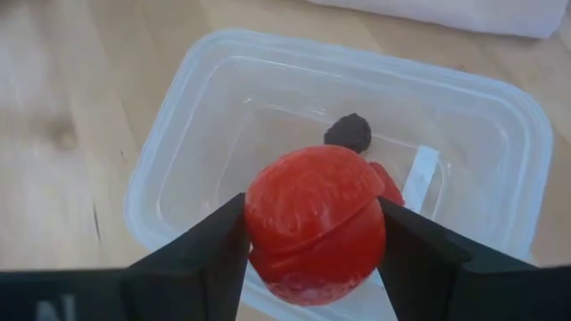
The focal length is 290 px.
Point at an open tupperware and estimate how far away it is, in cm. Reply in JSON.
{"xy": [223, 116], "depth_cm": 18.4}
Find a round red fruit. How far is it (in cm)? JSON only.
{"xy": [314, 222], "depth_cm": 7.7}
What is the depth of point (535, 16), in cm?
16.4
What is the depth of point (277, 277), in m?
0.080
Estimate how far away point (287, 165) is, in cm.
9.0
